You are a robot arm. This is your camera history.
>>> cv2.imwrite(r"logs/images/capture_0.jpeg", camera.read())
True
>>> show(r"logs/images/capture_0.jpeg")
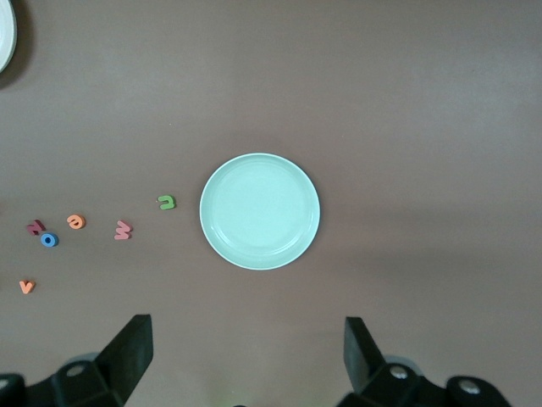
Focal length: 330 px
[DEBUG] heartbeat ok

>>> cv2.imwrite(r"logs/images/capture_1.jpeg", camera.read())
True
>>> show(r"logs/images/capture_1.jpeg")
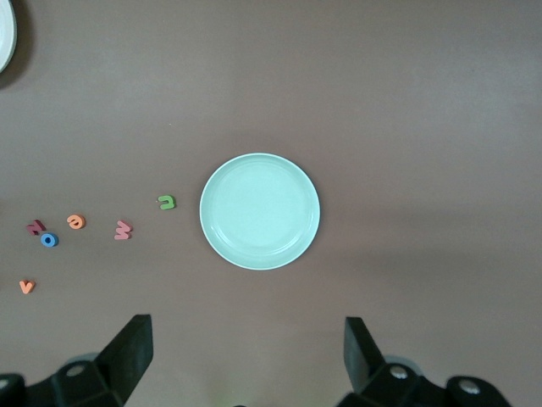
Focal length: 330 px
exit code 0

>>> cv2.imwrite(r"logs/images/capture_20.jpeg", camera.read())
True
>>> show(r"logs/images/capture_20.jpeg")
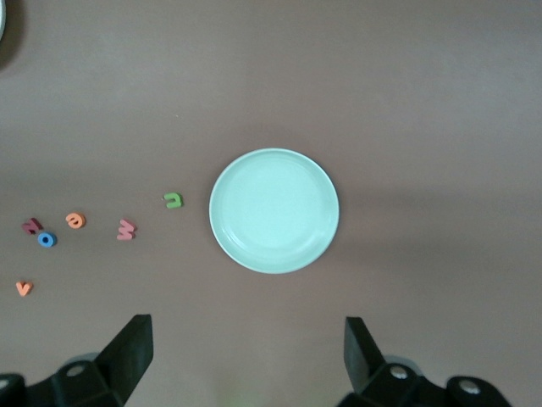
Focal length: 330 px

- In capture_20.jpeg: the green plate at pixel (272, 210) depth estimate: 52.1 cm
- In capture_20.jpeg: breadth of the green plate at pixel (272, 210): 20.0 cm
